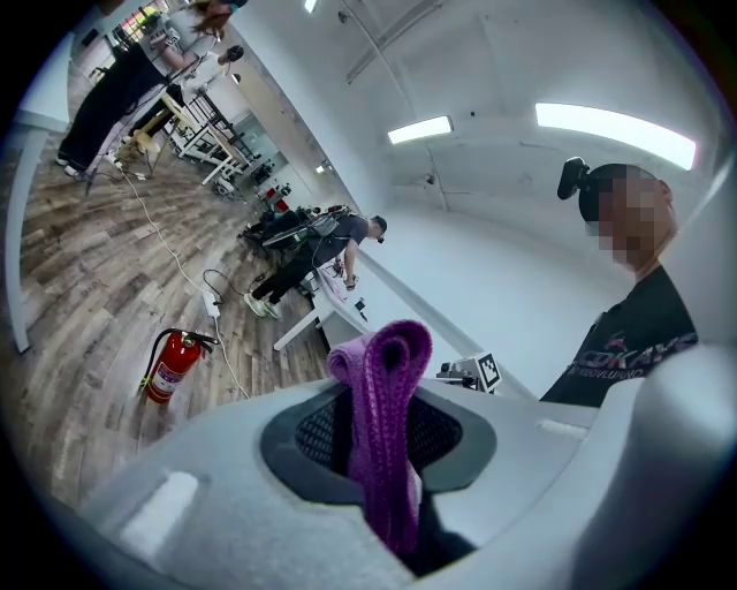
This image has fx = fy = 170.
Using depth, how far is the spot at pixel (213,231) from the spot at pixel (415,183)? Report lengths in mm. Around 3418 millimeters, point to point.
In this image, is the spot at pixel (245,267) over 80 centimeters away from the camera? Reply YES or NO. YES
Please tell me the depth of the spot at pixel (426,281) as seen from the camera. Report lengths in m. I'd estimate 2.152 meters.
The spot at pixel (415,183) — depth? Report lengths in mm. I'd estimate 3040 millimeters.
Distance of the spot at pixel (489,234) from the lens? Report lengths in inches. The spot at pixel (489,234) sits about 82.6 inches away.
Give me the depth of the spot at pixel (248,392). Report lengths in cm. 88.4 centimeters.
